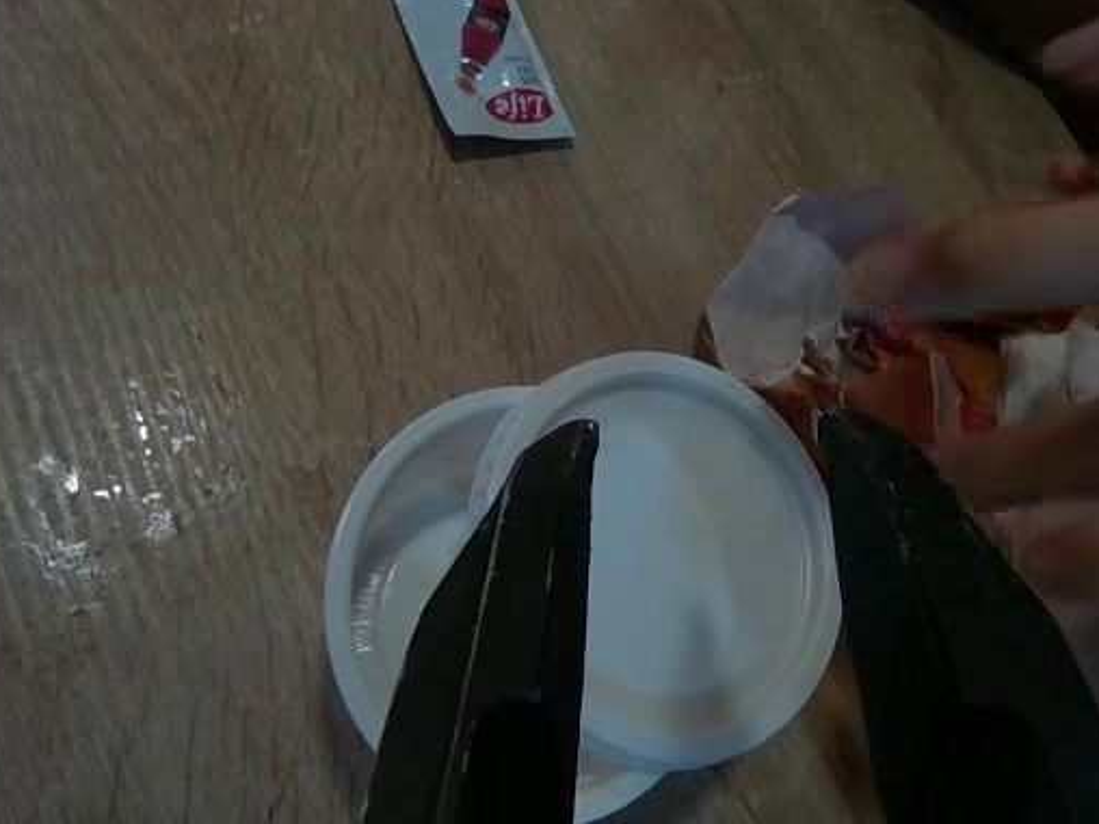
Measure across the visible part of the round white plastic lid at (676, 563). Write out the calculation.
Actual size ≈ 6.7 cm
Endpoints: (570, 371), (772, 734)
Apparent size = √((772 - 570)² + (734 - 371)²) = 415 px
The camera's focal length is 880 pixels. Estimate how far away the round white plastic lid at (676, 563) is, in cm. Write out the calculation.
Depth = focal length · actual size / apparent size = 880 · 6.7 / 415 = 14.2 cm
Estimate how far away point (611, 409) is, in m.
0.157
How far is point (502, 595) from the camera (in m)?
0.076
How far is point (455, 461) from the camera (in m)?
0.184
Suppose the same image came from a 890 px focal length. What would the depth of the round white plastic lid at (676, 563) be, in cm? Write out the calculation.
Depth = focal length · actual size / apparent size = 890 · 6.7 / 415 = 14.4 cm
